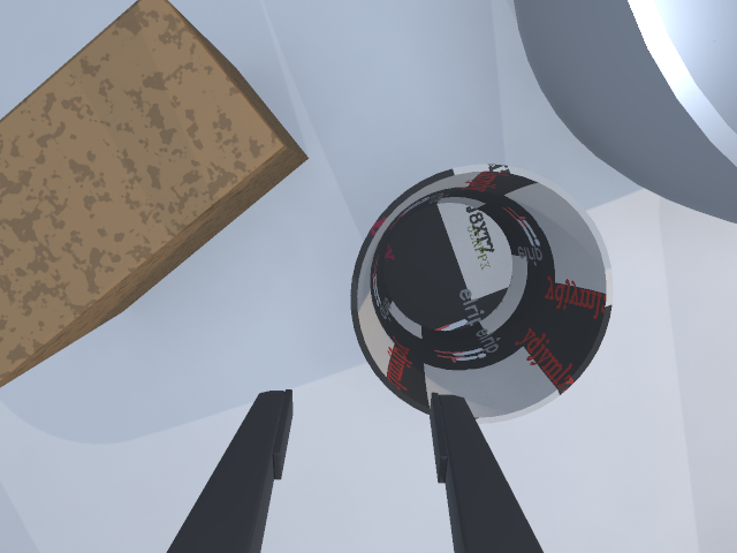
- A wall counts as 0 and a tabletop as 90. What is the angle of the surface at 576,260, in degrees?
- Approx. 10 deg.
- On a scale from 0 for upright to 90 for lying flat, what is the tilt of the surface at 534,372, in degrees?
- Approx. 9 deg.
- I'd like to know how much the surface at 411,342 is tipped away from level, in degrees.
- Approx. 78 deg.
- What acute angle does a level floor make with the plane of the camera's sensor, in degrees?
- Approx. 10 deg.
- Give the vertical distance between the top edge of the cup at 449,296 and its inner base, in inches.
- Approx. 2.2 inches.
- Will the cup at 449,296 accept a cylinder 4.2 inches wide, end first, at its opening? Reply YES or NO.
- NO.
